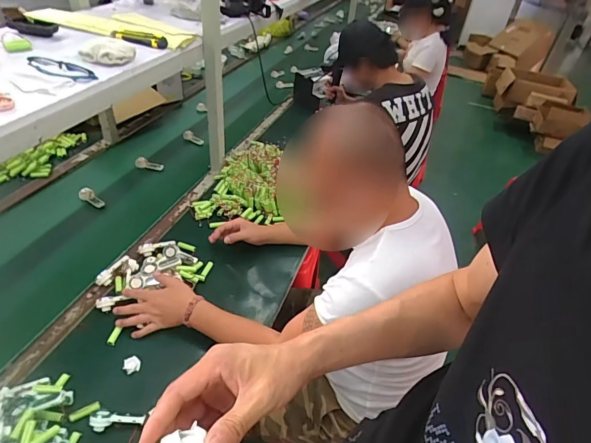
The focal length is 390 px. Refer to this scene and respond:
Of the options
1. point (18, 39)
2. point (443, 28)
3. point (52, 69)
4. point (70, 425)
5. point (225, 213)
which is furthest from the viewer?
point (443, 28)

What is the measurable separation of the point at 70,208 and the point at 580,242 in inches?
50.82

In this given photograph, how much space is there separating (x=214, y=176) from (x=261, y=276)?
0.472 m

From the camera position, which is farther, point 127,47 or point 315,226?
point 315,226

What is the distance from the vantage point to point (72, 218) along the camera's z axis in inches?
47.13

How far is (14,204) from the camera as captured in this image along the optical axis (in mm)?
1181

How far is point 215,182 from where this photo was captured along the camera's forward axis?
135.6 cm

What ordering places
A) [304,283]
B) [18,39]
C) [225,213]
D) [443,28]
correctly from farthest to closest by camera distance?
[443,28] → [304,283] → [225,213] → [18,39]

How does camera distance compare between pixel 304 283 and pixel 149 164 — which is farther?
pixel 304 283

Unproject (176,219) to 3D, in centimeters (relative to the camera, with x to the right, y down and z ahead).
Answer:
(-35.8, -0.7, 121.5)

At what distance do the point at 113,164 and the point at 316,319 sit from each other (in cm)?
106.1

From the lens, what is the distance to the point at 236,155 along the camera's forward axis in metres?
1.489

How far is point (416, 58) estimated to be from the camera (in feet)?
7.809

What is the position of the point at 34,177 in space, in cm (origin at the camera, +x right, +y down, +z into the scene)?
(-83.7, -14.0, 131.8)

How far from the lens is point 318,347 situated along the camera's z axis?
394 mm

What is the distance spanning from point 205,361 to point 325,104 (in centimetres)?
181.4

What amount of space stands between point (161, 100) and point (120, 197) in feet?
1.845

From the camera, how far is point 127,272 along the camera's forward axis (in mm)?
1009

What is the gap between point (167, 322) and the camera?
89.6cm

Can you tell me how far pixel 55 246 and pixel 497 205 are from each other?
1155 millimetres

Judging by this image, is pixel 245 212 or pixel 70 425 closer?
pixel 70 425

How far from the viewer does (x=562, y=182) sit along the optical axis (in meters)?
0.274

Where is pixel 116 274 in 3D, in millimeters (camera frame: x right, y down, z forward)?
(-447, 134, 1012)
